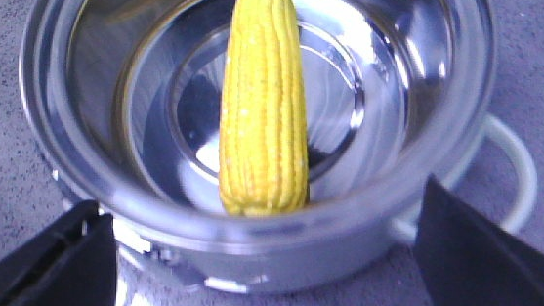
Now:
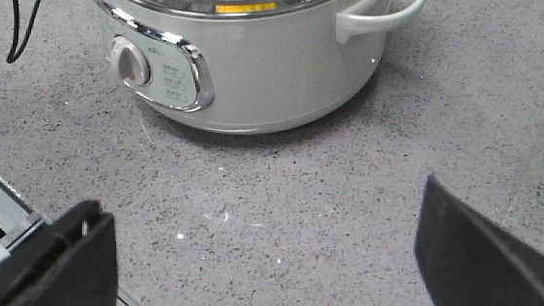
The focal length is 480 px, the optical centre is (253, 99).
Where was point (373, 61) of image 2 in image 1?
hidden
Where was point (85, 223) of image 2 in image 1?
on the gripper
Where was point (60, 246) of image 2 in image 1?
on the gripper
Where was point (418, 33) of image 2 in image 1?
[495, 97]
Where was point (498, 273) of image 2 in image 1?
on the gripper
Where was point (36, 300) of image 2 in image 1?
on the gripper
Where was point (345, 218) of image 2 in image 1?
out of view
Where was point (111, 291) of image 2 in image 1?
on the gripper
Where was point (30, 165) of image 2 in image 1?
out of view
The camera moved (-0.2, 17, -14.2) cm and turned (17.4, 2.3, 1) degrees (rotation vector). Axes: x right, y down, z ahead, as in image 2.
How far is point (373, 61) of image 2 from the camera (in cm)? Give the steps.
In image 1: hidden, so can't triangulate
Depth by eye ≈ 39.2 cm
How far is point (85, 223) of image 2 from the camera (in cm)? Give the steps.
In image 1: it moves with the camera, so can't triangulate
Depth by eye ≈ 10.1 cm
